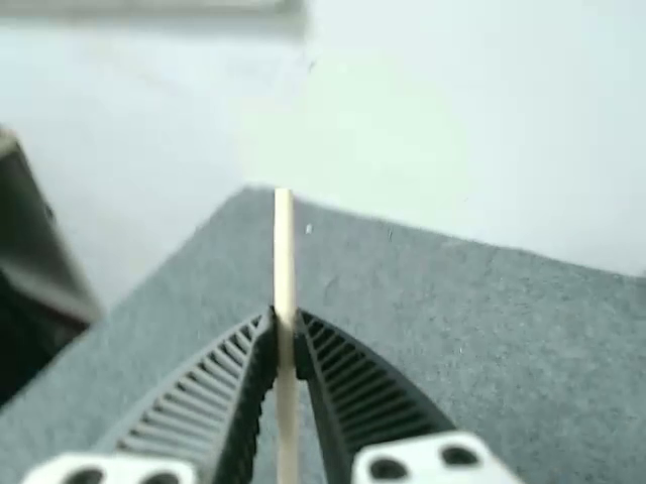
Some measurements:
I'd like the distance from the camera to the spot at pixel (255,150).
58.5 cm
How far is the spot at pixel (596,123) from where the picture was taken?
38.3 cm
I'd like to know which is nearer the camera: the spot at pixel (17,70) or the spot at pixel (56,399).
the spot at pixel (56,399)
